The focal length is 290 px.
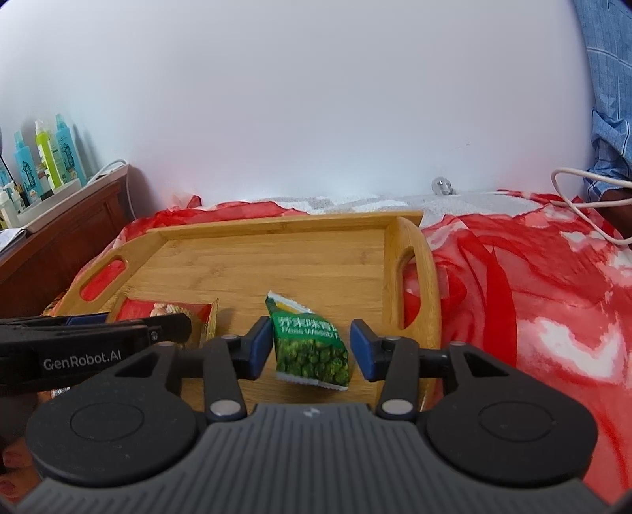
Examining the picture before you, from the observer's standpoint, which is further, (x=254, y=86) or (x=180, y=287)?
(x=254, y=86)

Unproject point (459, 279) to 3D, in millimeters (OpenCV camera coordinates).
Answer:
(116, 21, 215)

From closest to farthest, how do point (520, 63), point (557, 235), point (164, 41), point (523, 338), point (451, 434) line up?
point (451, 434), point (523, 338), point (557, 235), point (520, 63), point (164, 41)

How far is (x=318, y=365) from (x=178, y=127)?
552 millimetres

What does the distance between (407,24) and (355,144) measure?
22.3 cm

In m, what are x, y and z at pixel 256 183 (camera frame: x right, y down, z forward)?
(-0.108, -0.131, 0.538)

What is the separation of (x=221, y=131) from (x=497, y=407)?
55.8 centimetres

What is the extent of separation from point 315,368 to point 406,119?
419 millimetres

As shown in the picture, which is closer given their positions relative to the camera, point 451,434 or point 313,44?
point 451,434

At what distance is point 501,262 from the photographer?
0.231 meters

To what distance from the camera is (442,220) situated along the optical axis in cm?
33.0

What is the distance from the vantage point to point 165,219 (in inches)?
19.56

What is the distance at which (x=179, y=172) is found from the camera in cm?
56.1

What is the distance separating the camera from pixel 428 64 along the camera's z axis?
1.177 ft

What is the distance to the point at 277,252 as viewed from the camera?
30.1cm

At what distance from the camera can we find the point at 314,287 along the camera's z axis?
241mm

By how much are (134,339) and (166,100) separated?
54.4cm

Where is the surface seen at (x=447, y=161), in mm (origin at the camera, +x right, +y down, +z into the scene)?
(220, -151, 437)

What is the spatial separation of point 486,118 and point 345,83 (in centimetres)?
23.5

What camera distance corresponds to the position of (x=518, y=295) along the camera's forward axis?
195mm

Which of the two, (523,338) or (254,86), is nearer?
(523,338)

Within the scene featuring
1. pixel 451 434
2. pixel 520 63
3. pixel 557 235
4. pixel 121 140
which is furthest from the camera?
pixel 121 140

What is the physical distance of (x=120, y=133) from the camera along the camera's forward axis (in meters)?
0.532
